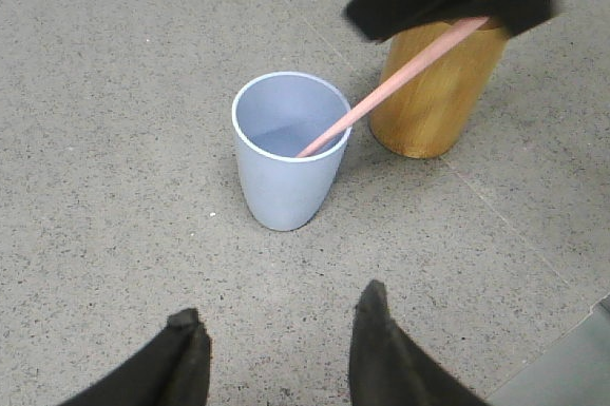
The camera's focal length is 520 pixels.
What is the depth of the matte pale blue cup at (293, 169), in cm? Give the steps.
Real span ≈ 11.5 cm
Endpoints: (289, 72), (296, 227)
Span in pixels = √((296 − 289)² + (227 − 72)²) = 155 px
Distance from the camera = focal length × real span ÷ span in pixels = 520 × 11.5 ÷ 155 = 38.6 cm
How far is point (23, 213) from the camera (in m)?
0.402
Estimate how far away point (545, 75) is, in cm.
53.6
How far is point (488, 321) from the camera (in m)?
0.384
